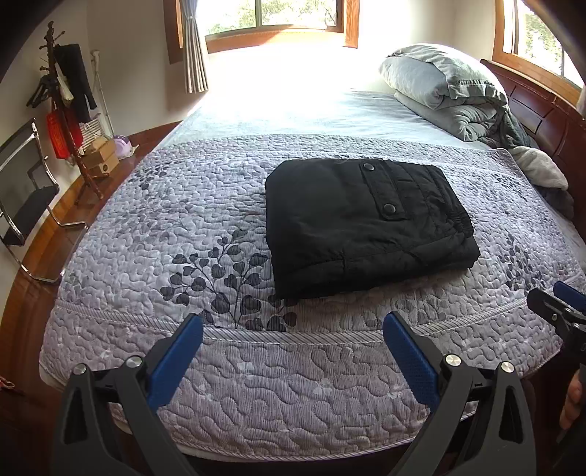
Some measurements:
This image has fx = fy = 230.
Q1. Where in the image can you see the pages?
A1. No pages in this image.

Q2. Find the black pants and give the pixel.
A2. column 366, row 223

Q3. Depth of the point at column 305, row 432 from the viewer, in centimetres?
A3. 18 cm.

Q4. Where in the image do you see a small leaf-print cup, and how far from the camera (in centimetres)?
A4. No small leaf-print cup visible.

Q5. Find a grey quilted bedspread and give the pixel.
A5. column 205, row 227

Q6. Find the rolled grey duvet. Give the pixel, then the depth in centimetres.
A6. column 447, row 92, 67 cm

